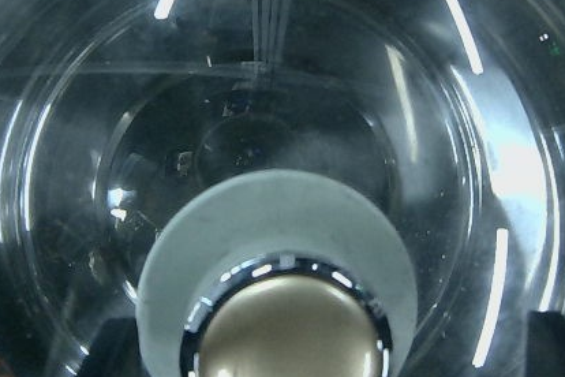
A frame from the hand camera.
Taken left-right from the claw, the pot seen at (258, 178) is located 17 mm left.
